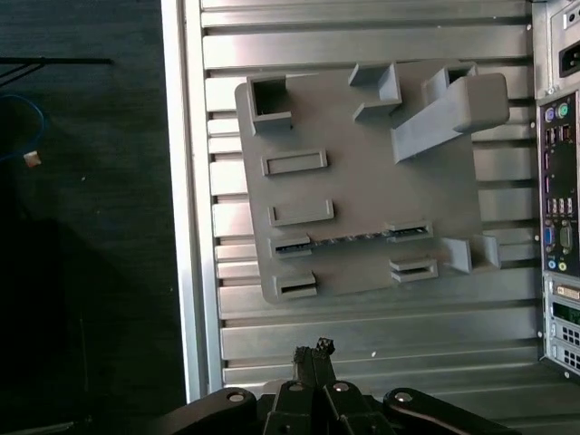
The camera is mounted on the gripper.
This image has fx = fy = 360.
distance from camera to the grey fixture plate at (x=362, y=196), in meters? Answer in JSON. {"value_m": 0.338}
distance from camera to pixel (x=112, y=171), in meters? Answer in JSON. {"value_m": 1.167}
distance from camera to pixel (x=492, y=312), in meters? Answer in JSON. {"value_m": 0.352}
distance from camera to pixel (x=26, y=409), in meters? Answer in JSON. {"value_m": 1.185}
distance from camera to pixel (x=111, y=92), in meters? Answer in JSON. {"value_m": 1.163}
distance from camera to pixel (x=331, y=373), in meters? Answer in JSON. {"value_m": 0.134}
